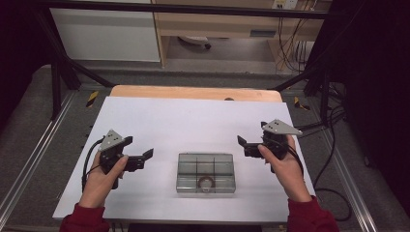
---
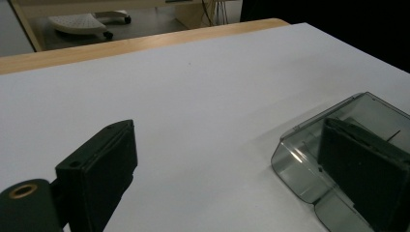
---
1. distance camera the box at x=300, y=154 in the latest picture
Estimated at 0.201 meters.
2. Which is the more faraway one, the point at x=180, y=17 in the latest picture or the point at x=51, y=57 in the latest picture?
Probably the point at x=180, y=17 in the latest picture.
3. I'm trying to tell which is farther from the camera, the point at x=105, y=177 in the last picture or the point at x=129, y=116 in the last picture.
The point at x=129, y=116 in the last picture is further away.
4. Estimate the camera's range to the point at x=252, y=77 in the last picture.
0.375 meters from the camera.
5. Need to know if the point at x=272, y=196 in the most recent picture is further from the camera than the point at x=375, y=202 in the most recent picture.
Yes
